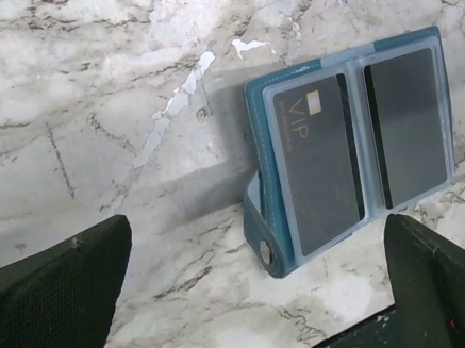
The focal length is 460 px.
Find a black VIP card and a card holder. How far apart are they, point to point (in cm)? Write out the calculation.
Black VIP card: pixel (311, 104), depth ≈ 23.2 cm
Card holder: pixel (349, 112), depth ≈ 25.2 cm
Gap across the image ≈ 2.2 cm
Depth gap = 25.2 − 23.2 = 2.0 cm
Straight-line distance = √(gap across the image² + depth gap²) = √(2.2² + 2.0²) = 3.0 cm
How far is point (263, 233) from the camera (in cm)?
22.5
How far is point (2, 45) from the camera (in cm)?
17.0
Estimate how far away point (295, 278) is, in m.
0.260
